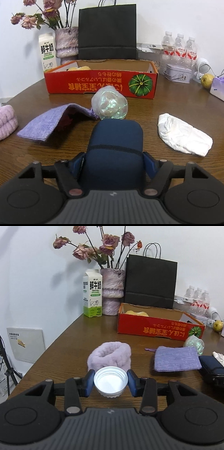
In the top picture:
The camera sees the navy zip case near <115, 143> at a depth of 133 millimetres.
The navy zip case near <115, 143> lies at a distance from pixel <144, 112> of about 152 millimetres.
Seen from the camera, pixel <131, 44> lies at a depth of 464 millimetres.
The z-distance from the camera to pixel <106, 32> is 461 millimetres.
